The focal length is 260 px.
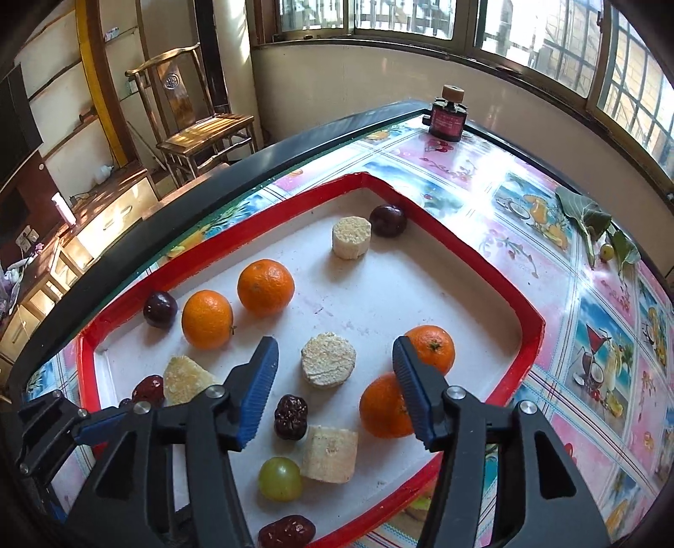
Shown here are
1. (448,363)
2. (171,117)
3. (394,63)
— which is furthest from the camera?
(171,117)

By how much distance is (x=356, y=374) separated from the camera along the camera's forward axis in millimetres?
141

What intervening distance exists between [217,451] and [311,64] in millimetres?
1587

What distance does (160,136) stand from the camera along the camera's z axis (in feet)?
3.18

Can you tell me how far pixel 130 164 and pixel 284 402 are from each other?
187.0 cm

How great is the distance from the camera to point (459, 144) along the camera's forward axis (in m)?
0.32

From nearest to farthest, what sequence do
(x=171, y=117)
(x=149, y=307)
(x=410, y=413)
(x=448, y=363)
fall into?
(x=410, y=413) → (x=448, y=363) → (x=149, y=307) → (x=171, y=117)

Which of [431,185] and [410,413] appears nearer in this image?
[410,413]

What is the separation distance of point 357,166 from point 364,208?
8.2 cm

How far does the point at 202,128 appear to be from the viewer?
1.02 m

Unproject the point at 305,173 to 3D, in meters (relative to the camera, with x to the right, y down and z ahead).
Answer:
(-0.031, -0.112, 0.264)

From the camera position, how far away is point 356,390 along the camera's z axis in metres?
0.14

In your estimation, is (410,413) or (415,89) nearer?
(410,413)

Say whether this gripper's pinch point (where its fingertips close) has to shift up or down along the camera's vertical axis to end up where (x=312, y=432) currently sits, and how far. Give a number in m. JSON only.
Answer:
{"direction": "down", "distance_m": 0.035}

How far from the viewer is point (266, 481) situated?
0.09 meters

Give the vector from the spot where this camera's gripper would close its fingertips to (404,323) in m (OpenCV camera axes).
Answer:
(0.043, -0.007, 0.029)

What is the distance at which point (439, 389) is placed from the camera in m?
0.08

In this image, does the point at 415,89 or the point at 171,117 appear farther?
the point at 171,117

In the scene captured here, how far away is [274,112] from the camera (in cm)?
148.7

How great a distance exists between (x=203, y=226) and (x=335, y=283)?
142 millimetres

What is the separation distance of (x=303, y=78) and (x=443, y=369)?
160.5 centimetres

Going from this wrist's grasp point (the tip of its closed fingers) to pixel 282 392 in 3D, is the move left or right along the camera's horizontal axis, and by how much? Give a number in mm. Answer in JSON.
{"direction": "left", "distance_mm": 30}

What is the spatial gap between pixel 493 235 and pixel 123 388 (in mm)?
336

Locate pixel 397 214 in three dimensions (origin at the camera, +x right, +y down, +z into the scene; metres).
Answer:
(0.047, -0.047, 0.186)

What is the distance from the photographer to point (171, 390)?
10.3cm

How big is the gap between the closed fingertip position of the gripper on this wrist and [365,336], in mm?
31

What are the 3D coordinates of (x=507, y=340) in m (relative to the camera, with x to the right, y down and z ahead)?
(0.118, 0.043, 0.145)
